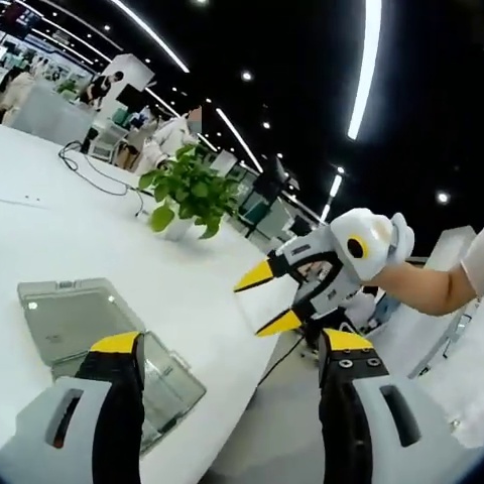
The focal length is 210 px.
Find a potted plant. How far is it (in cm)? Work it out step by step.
Location: (192, 196)
Endpoints: (156, 231), (210, 168)
Size in the image = √((210 − 156)² + (231 − 168)²) = 83 px
True size ≈ 26.9 cm
Distance = focal length × true size / size in the image = 210 × 26.9 / 83 = 68.1 cm
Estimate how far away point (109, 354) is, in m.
0.08
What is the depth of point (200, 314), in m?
0.46
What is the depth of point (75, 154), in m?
0.73
